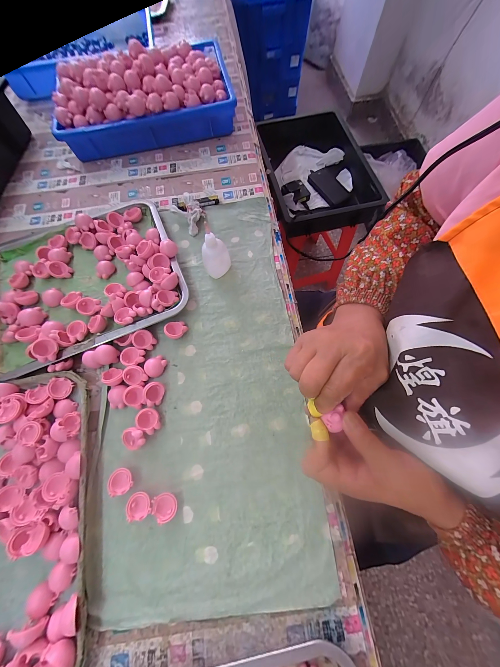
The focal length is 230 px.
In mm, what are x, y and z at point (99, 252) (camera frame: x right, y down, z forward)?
(-262, -142, 405)

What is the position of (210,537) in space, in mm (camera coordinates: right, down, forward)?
(-47, 247, 281)

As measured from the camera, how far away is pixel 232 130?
0.504 meters

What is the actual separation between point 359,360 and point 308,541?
23.7 cm

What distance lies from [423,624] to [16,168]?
1.776 meters

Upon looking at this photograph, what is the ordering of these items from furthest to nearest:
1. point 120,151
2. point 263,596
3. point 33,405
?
point 120,151 → point 33,405 → point 263,596

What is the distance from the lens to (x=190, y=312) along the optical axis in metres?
0.381

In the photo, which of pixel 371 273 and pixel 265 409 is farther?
pixel 265 409

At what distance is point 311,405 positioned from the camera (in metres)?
0.238

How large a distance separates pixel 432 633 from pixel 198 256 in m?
1.430

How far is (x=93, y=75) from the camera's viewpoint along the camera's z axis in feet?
1.410

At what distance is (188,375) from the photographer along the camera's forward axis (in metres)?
0.346

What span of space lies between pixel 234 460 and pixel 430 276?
0.992 feet

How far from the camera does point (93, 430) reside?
0.326 metres

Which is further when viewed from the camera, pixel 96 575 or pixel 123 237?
pixel 123 237

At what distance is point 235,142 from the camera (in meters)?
0.502

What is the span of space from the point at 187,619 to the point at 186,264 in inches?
18.34

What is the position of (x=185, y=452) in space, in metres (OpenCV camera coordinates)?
(-0.086, 0.160, 0.312)

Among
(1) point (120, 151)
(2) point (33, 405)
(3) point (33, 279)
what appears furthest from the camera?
(1) point (120, 151)

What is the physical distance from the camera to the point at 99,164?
49.6 cm

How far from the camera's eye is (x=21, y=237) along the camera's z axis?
43.0 centimetres

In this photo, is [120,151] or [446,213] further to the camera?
[120,151]

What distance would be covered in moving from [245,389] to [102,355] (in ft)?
0.699
